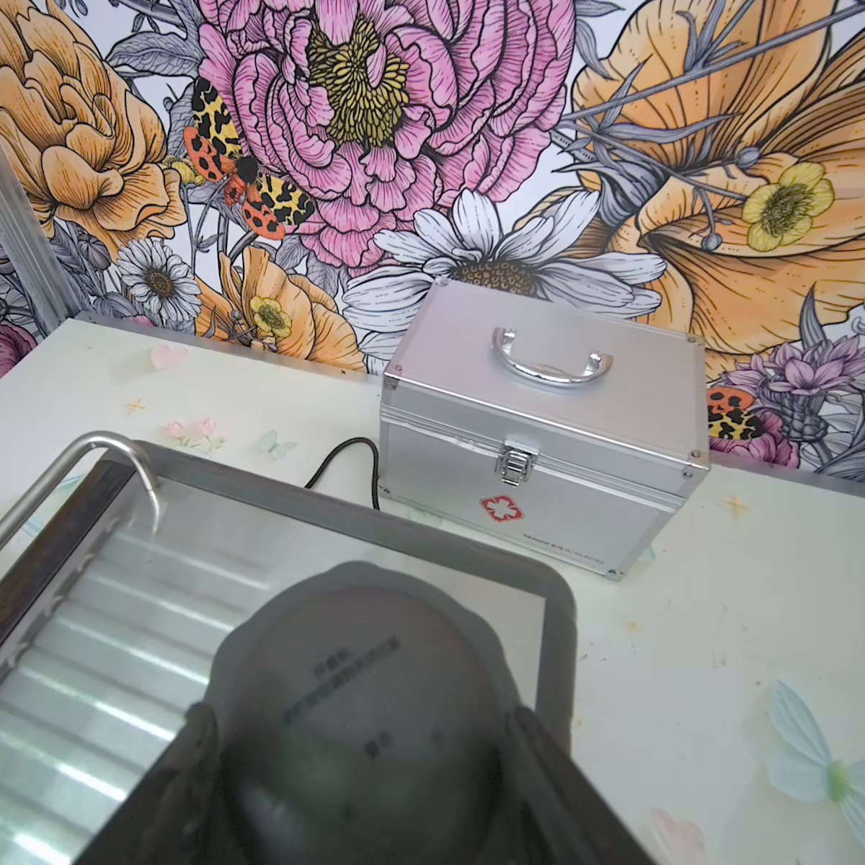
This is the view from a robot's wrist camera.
(1) how far in front of the tool tip is the silver aluminium case at <543, 448>, along the approach
(A) 0.298m (B) 0.598m
Solution: A
(2) The grey dome cap at <357, 675>: how far in front of the fingers, along the direction the hand points?
Solution: 0.006m
(3) In end-effector terms, how much left/right and up/down until the tool tip points at the grey dome cap at <357, 675>?
Solution: 0.001m to the left, 0.007m up
(4) Left/right offset of the ribbed top tray at <101, 675> with respect to the end effector?
(A) 0.087m to the left (B) 0.087m to the right
Solution: A
